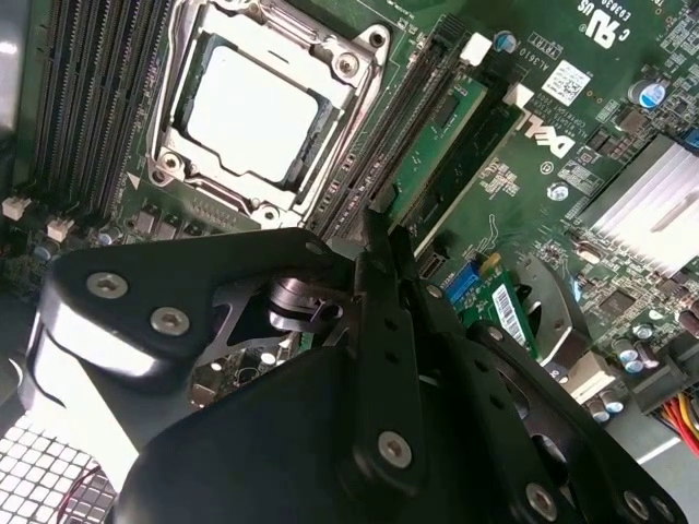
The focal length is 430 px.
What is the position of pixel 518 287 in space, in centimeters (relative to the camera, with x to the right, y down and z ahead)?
(6.5, 1.1, 16.4)

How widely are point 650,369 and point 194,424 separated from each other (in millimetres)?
225

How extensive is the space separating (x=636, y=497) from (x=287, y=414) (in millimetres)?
69

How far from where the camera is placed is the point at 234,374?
0.795 feet

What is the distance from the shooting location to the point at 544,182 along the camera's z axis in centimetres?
17.5

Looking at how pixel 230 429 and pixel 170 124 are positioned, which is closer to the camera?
pixel 230 429

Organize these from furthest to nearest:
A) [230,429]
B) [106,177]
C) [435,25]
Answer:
[106,177] → [435,25] → [230,429]

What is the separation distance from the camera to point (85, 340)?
0.227 feet

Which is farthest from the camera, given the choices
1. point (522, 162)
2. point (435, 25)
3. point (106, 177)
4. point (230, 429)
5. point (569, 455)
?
point (106, 177)

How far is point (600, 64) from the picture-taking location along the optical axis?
0.496ft

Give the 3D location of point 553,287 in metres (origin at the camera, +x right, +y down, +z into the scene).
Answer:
(0.070, 0.010, 0.147)

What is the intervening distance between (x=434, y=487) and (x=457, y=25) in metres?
0.14

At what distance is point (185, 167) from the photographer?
183mm

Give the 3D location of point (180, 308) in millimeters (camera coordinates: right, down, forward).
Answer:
(-30, 9, 78)

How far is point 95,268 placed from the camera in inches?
3.01

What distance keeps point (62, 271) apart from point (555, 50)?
0.16 m

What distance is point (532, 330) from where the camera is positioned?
147mm

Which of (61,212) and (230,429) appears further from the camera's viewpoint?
(61,212)

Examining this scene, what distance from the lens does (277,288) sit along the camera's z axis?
111 mm

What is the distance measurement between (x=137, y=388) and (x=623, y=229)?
0.18 m

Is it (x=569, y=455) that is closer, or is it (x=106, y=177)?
(x=569, y=455)

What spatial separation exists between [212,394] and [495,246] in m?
0.17

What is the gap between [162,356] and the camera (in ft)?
0.23
